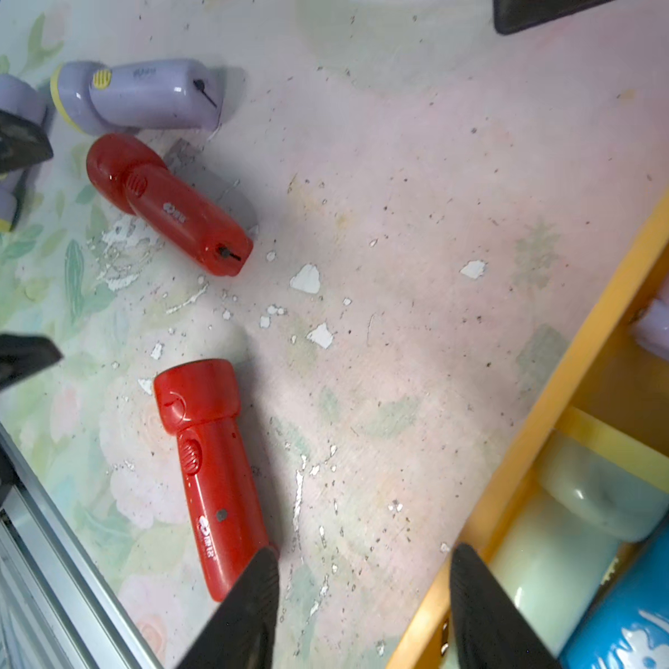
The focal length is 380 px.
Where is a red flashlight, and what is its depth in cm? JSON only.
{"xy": [131, 177], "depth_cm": 24.2}
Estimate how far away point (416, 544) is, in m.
0.199
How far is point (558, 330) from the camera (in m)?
0.189
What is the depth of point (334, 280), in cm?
23.4
